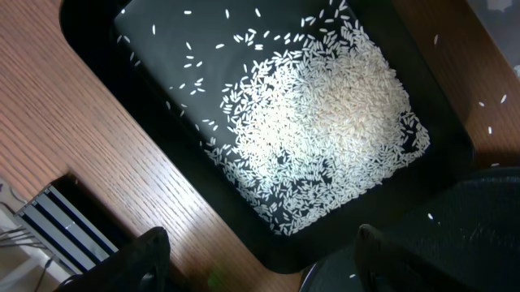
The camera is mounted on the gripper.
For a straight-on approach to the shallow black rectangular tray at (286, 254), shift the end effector 0.024 m to the right and 0.126 m down.
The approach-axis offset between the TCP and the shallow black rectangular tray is 0.106 m.
